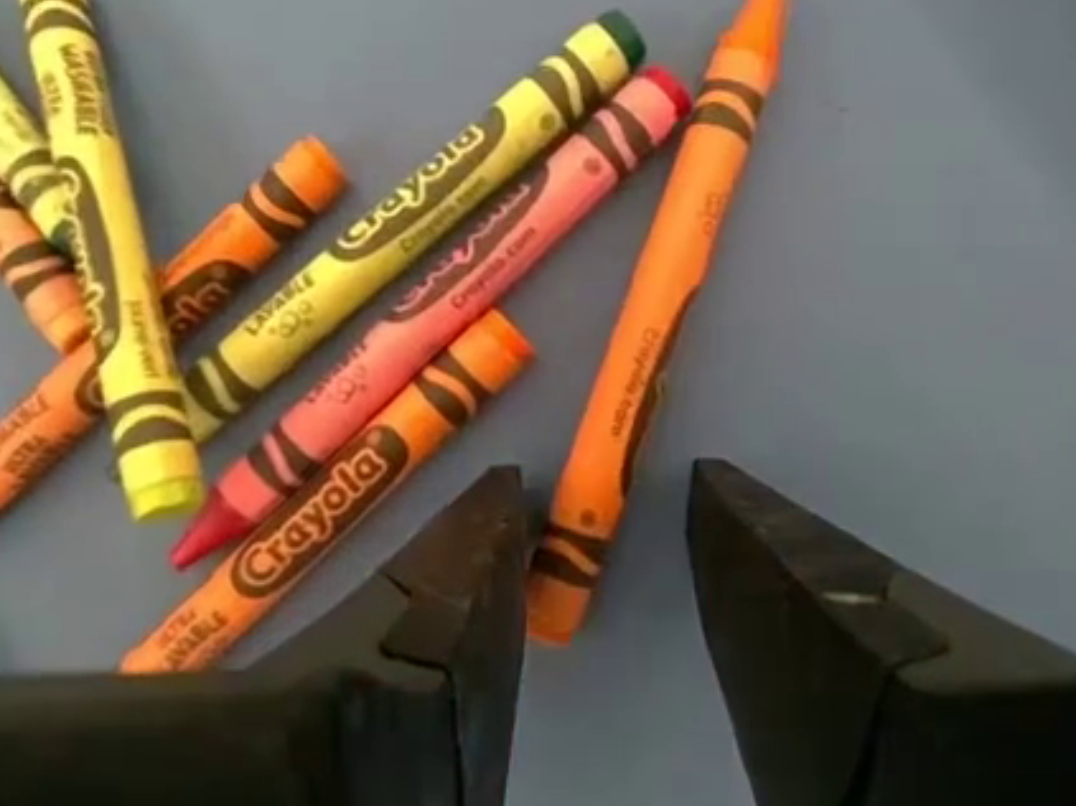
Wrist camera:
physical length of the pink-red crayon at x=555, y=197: 9.1 cm.
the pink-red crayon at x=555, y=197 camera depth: 10.8 cm.
